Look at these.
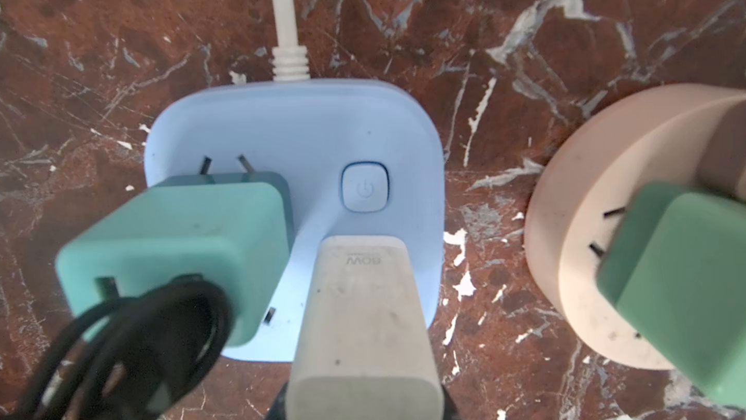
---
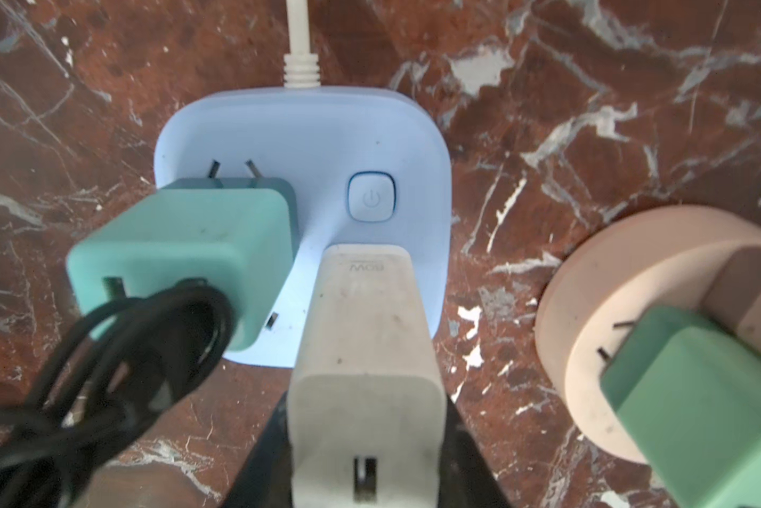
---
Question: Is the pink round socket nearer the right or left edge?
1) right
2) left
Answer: 1

